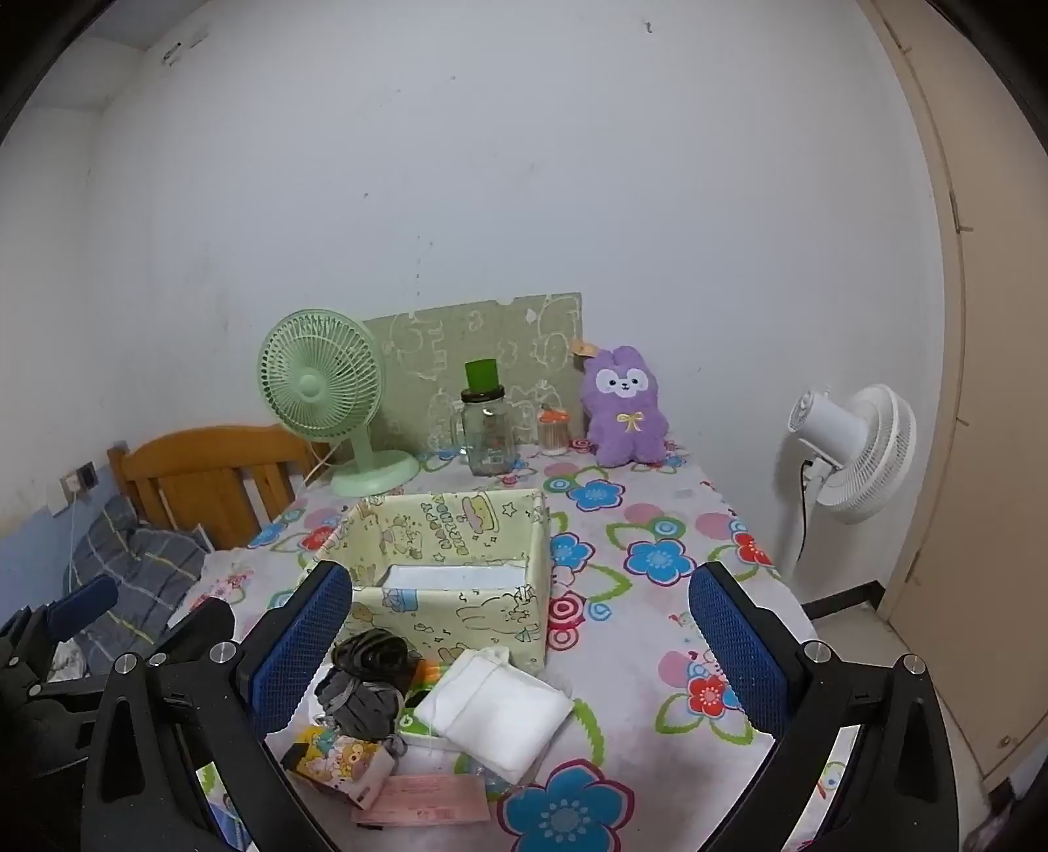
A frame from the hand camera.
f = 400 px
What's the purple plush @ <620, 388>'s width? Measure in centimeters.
~11.8 centimeters.
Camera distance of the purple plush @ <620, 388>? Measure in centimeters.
~65.0 centimeters.
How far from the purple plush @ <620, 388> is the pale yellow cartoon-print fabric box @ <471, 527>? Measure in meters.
~0.372 meters.
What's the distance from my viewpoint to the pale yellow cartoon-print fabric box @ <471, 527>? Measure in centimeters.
~40.5 centimeters.
